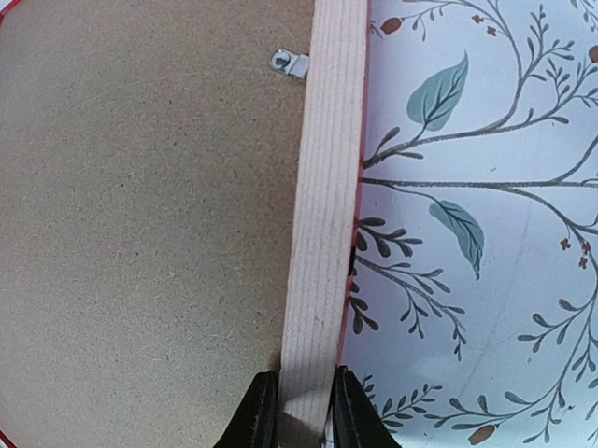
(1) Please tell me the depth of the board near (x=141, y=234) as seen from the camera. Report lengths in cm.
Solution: 11.0 cm
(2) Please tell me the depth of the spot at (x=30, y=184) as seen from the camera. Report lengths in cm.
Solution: 12.4 cm
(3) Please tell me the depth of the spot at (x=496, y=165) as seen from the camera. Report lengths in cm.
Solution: 8.7 cm
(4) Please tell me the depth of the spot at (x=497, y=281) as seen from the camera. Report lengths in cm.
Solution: 8.8 cm
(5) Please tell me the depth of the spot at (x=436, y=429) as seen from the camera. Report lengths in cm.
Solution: 9.1 cm
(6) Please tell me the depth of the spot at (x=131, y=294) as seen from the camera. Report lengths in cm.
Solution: 11.2 cm
